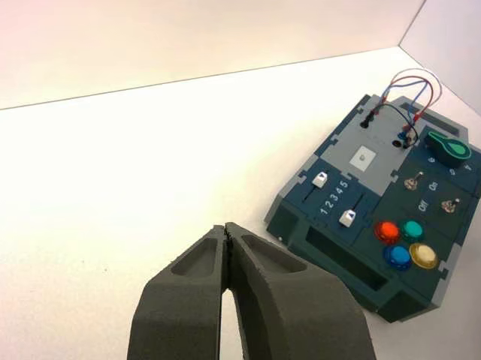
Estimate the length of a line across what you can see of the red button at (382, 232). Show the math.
Real size ≈ 3.0 cm
Opposite edges: (374, 232), (399, 232)
Size in pixels = 399 - 374 = 25 px
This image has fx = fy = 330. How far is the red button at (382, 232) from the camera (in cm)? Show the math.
Distance from the camera = focal length × real size / size in pixels = 330 × 3.0 / 25 = 39.6 cm
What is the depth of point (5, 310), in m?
0.391
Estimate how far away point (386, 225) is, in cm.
40.0
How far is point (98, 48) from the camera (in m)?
0.545
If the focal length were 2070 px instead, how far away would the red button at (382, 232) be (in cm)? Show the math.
Distance from the camera = focal length × real size / size in pixels = 2070 × 3.0 / 25 = 248.4 cm
